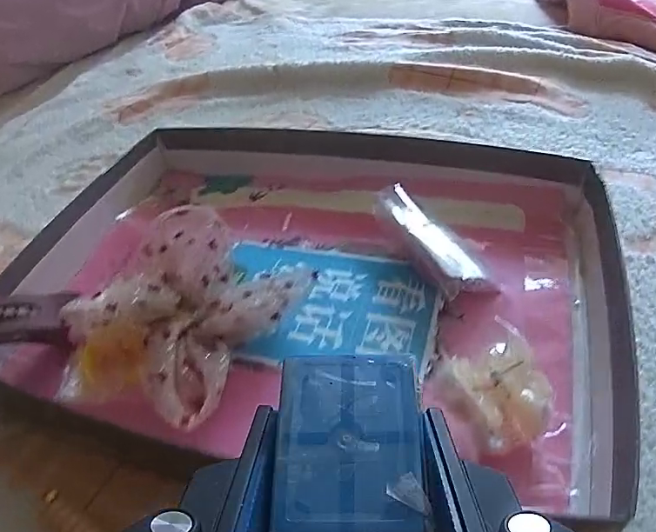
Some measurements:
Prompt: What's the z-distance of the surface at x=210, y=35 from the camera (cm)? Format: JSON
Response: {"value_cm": 69.2}

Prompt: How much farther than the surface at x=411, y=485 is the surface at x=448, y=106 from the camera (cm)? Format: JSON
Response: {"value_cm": 33.7}

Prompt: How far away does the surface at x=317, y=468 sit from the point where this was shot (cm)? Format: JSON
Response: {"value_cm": 9.6}

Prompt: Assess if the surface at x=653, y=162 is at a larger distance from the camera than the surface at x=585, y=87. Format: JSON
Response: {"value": false}

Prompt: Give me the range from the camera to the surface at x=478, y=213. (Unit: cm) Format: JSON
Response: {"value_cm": 31.1}

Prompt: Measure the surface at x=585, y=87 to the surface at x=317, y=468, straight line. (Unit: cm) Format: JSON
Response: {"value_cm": 47.5}

